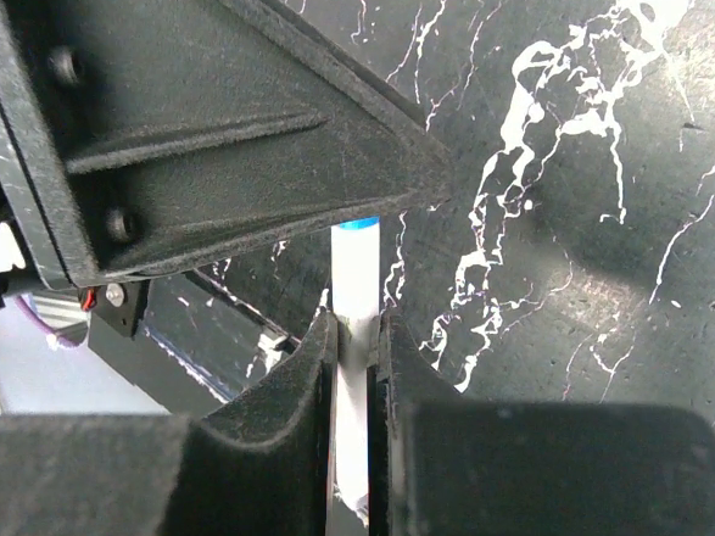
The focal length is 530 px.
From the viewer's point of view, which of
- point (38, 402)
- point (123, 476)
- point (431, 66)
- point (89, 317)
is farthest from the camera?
point (38, 402)

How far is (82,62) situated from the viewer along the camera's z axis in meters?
0.10

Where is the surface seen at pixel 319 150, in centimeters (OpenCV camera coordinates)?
(-0.8, -2.5, 11.5)

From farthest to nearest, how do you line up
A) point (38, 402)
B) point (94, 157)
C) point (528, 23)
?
point (38, 402) → point (528, 23) → point (94, 157)

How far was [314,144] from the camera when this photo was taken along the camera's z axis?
11.4 centimetres

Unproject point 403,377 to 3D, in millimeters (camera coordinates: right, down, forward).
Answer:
(8, 20, 94)

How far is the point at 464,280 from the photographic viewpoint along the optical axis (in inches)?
10.94

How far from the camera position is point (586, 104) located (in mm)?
230

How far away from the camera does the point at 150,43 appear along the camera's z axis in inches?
3.99

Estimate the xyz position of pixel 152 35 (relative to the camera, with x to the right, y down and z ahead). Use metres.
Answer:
(-0.038, -0.044, 0.101)

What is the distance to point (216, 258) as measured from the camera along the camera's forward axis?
118mm

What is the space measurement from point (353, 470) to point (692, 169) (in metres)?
0.18

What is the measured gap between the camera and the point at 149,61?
103 millimetres

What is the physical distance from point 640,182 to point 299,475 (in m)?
0.22

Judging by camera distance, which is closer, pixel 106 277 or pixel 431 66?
pixel 106 277

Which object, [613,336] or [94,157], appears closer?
[94,157]

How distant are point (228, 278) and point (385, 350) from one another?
27.7cm

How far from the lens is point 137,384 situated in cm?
45.4

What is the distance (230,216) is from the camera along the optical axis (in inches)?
4.69

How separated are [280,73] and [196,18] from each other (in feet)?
0.06

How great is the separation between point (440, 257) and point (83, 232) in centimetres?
20.4

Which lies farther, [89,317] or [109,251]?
[89,317]

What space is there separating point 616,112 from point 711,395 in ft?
0.44
